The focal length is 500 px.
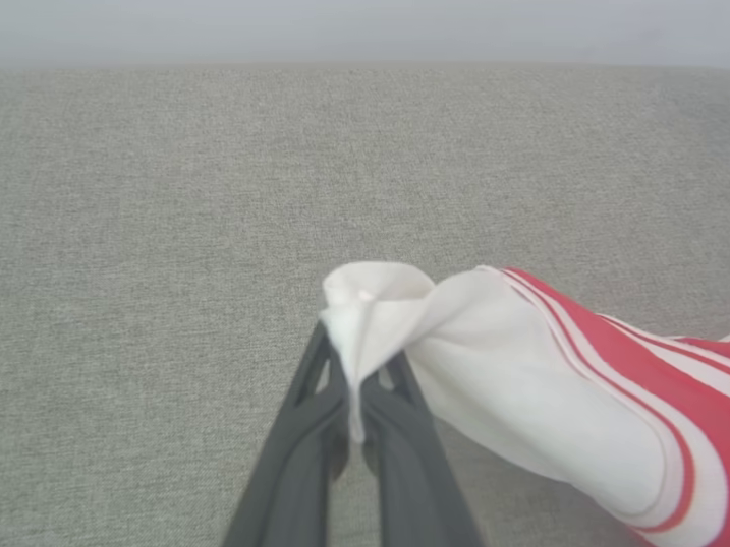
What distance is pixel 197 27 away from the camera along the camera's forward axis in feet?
1.63

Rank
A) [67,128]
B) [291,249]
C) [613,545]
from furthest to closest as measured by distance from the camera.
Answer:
[67,128] > [291,249] > [613,545]

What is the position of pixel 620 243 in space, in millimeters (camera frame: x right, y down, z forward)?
(144, -17, 276)

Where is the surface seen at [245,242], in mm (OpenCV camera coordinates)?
(-60, -16, 254)

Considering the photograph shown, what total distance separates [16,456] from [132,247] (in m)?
0.10

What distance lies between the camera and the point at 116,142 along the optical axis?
29.4 cm

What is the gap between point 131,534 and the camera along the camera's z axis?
0.18 m

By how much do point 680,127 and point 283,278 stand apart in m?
0.31

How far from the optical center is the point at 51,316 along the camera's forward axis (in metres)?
0.22

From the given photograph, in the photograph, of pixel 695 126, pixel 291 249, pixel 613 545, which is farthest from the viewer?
pixel 695 126

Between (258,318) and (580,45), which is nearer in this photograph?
(258,318)

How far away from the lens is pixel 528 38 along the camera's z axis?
561 millimetres

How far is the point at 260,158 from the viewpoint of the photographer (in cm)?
29.3

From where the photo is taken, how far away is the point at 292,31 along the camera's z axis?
1.683 feet

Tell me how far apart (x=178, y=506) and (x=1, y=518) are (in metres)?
0.06

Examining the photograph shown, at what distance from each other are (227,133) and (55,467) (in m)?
0.20

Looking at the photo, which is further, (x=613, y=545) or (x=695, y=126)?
(x=695, y=126)

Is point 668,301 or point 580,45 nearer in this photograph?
point 668,301

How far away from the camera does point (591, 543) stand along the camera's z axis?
0.619ft

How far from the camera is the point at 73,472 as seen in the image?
187mm

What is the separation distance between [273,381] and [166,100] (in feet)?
0.70

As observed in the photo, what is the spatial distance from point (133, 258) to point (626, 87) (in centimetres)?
37.2

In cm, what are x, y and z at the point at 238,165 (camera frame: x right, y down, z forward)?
(-7.2, -6.2, 28.8)
